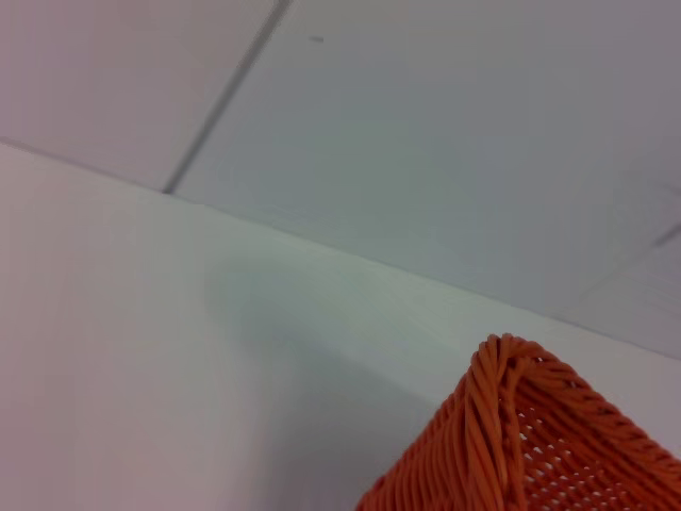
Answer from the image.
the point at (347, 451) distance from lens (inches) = 15
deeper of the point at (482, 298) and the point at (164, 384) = point at (482, 298)
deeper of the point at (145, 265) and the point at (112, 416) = point at (145, 265)
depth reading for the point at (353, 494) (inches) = 14
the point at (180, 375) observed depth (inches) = 13
